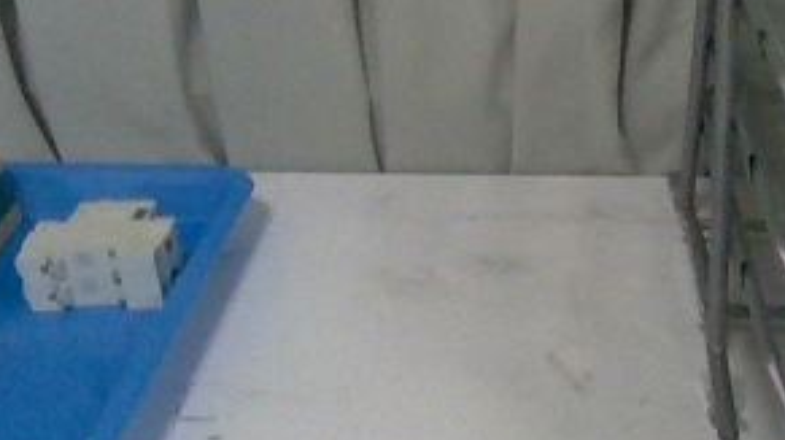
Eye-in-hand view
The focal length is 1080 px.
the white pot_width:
No white pot in this image.
